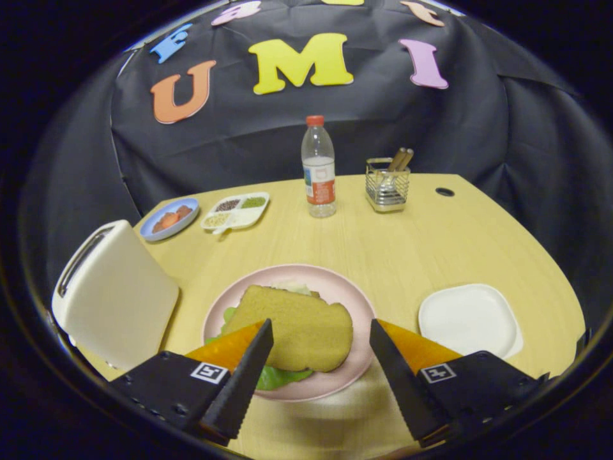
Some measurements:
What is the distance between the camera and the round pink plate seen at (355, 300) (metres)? Approx. 0.239 metres.
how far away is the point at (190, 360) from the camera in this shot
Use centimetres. Approx. 6.7 centimetres.
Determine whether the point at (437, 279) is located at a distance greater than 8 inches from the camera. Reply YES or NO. YES.
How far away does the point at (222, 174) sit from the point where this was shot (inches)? Approx. 29.1 inches.
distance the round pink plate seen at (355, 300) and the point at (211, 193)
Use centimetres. Approx. 64.2 centimetres.
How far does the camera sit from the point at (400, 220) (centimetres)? Approx. 39.5 centimetres.
